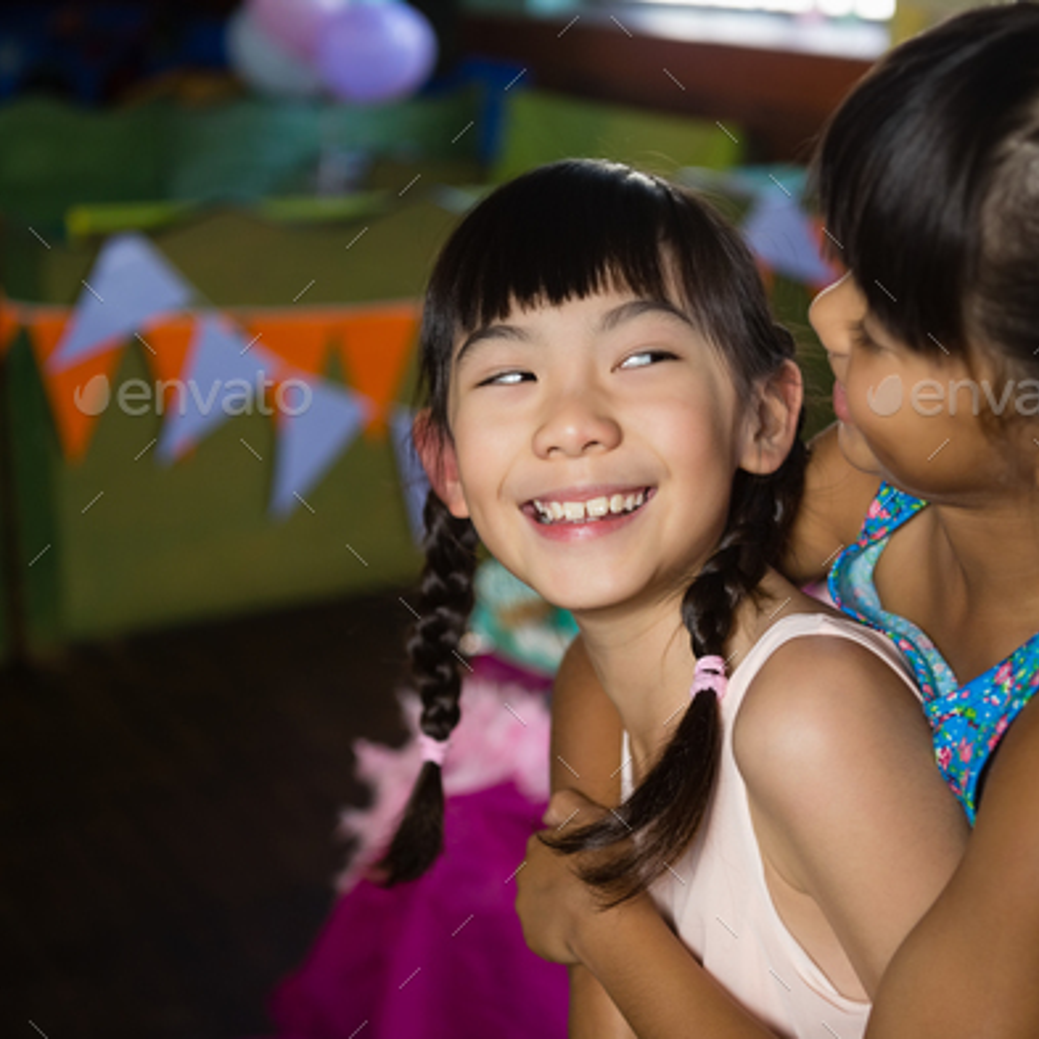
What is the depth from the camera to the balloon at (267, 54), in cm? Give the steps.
Edges: (228, 22), (315, 95)
Actual size across the line of sight ≈ 36.6 cm
Size in the image = √((315 − 228)² + (95 − 22)²) = 114 px
Focal length ≈ 1450 px
Distance = focal length × actual size / size in the image = 1450 × 36.6 / 114 = 465.5 cm
